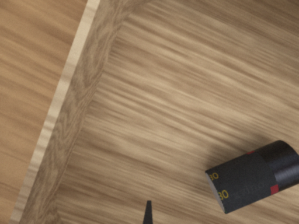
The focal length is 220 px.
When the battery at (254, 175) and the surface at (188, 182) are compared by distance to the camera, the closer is the battery at (254, 175).
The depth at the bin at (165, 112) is 170 mm.
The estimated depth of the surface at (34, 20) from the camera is 158 mm.
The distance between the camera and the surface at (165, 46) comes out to 162 mm.
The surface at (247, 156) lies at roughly 161 mm from the camera.
